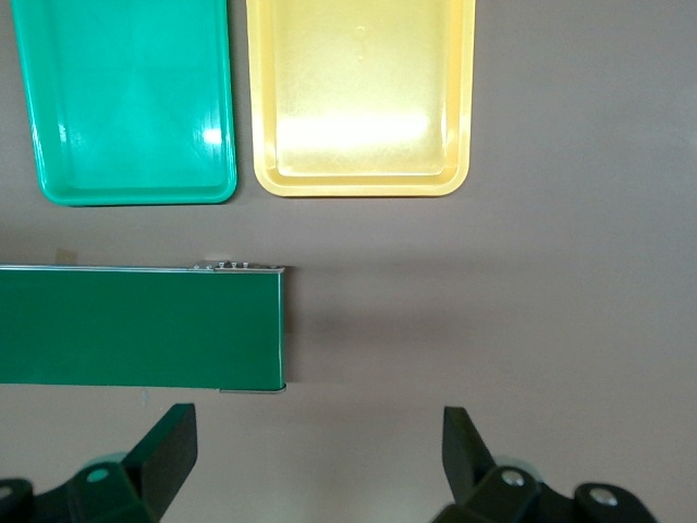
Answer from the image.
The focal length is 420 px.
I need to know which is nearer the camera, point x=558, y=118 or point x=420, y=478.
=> Point x=558, y=118
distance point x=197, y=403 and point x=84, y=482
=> Approx. 546 millimeters
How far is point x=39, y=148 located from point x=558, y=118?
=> Approx. 650 millimeters
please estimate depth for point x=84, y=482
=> Approx. 102 millimeters
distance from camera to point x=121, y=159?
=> Approx. 544 millimeters
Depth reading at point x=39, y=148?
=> Approx. 521 millimeters
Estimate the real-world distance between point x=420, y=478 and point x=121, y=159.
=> Approx. 611 millimeters
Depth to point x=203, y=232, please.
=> Approx. 559 millimeters
